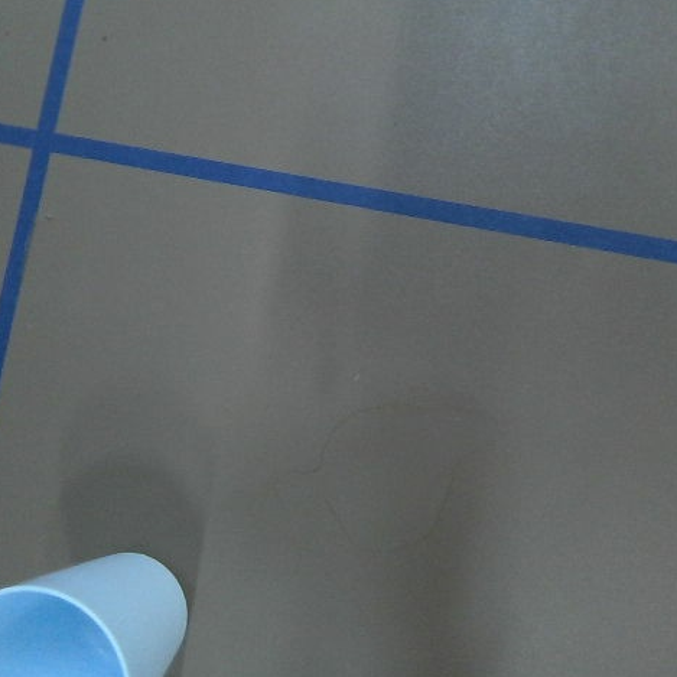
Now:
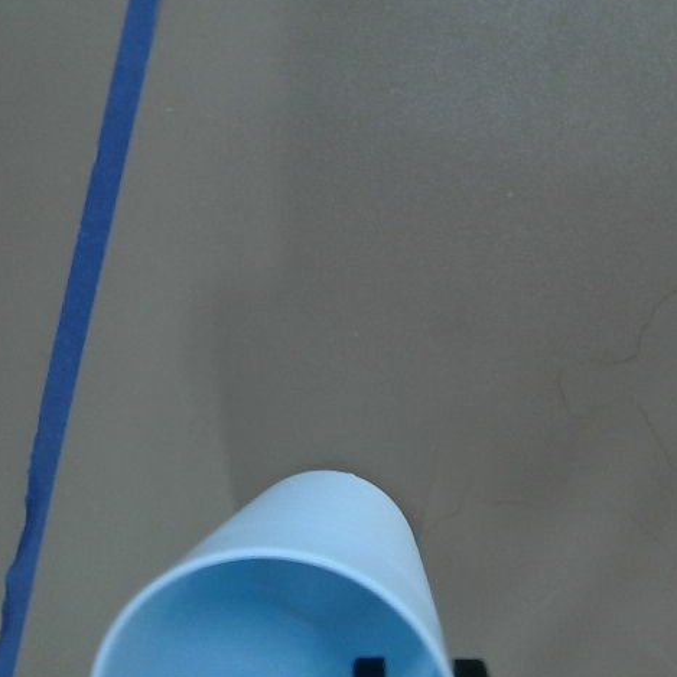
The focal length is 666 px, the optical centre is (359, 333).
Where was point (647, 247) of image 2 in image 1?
[322, 397]
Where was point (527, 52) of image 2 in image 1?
[241, 282]
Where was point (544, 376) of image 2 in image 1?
[265, 483]
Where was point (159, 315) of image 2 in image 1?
[26, 453]
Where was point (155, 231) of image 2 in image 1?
[24, 400]
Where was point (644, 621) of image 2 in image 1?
[344, 653]
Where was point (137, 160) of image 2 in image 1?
[14, 356]
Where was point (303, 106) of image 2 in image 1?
[111, 319]
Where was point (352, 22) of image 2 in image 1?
[139, 269]
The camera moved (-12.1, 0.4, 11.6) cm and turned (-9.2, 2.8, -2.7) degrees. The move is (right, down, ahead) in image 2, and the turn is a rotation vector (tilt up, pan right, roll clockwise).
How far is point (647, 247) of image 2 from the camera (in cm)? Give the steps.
Match in image 1: (322, 397)
Lens distortion: small
Without the rotation = (322, 397) rotated by (9.2, -2.8, 2.7) degrees = (289, 287)
Shift in x = 289 - 647 = -358 px
Pixels from centre = 289 - 359 = -70 px
Depth = (focal length * move right - pixels from centre * move ahead) / shift = (666 * (-12.1) - (-70) * 11.6) / (-358) = (-8058.6 - (-812)) / (-358) = -7246.6 / (-358) = 20.2 cm
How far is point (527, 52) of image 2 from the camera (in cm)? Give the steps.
Match in image 1: (241, 282)
Lens distortion: small
Without the rotation = (241, 282) rotated by (9.2, -2.8, 2.7) degrees = (209, 164)
Shift in x = 209 - 527 = -318 px
Pixels from centre = 209 - 359 = -150 px
Depth = (focal length * move right - pixels from centre * move ahead) / shift = (666 * (-12.1) - (-150) * 11.6) / (-318) = (-8058.6 - (-1740)) / (-318) = -6318.6 / (-318) = 19.9 cm
